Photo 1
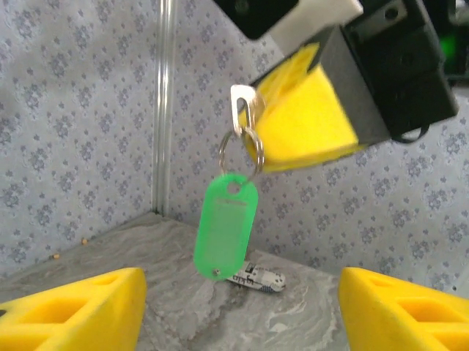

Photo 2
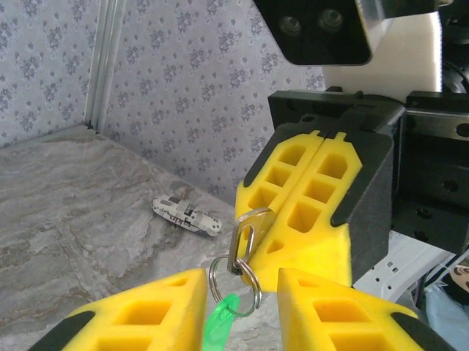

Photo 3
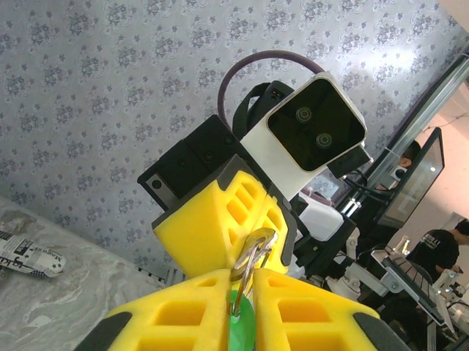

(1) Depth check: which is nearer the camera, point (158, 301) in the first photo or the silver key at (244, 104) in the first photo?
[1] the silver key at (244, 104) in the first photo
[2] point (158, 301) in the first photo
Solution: [1]
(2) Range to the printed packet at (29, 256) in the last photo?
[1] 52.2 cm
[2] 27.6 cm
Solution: [1]
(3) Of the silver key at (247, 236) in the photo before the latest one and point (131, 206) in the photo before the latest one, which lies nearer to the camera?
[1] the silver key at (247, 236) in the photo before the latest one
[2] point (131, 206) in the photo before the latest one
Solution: [1]
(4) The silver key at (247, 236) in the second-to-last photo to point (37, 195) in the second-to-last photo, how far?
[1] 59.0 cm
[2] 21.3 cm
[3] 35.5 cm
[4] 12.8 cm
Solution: [1]
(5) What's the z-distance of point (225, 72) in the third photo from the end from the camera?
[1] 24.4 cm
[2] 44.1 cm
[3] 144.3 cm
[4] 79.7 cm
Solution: [4]
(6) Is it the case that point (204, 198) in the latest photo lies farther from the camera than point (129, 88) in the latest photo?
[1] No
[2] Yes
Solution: [1]
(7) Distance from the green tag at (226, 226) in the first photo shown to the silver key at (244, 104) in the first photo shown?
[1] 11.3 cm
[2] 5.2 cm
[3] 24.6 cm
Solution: [2]
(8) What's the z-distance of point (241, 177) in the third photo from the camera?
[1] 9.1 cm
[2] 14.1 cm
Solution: [2]
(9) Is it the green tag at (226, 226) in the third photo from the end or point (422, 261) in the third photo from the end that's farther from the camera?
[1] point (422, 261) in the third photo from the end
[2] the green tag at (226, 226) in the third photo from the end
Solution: [1]
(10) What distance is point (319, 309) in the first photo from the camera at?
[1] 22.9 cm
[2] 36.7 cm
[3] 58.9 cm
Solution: [3]
